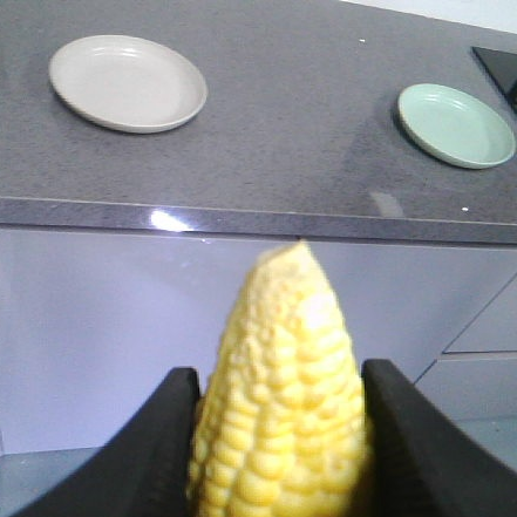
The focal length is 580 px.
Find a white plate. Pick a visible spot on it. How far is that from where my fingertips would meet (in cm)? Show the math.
Where the fingertips would meet: pixel (280, 400), depth ≈ 12.0 cm
White plate: pixel (126, 82), depth ≈ 79.2 cm
Forward = object depth - fingertip depth = 79.2 - 12.0 = 67.2 cm
Right of the fingertips ≈ -20.9 cm
Down from the fingertips ≈ -26.7 cm
Total distance = √(forward² + right² + down²) = √(67.2² + (-20.9)² + (-26.7)²) = 75.3 cm
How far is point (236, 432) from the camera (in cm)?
9.5
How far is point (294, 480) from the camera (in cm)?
9.4
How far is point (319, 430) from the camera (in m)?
0.095
